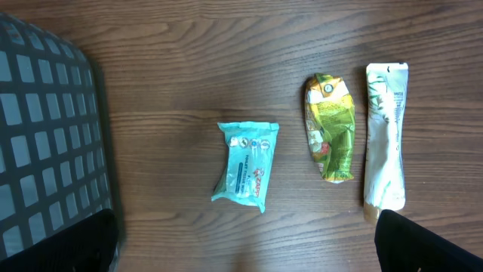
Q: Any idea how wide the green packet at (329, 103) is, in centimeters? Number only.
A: 6.4
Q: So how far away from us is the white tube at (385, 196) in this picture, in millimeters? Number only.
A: 310
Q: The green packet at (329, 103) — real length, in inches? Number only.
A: 5.2
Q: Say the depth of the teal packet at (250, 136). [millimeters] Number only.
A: 341
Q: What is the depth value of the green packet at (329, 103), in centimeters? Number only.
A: 29.3
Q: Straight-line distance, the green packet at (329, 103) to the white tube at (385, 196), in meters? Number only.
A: 0.141
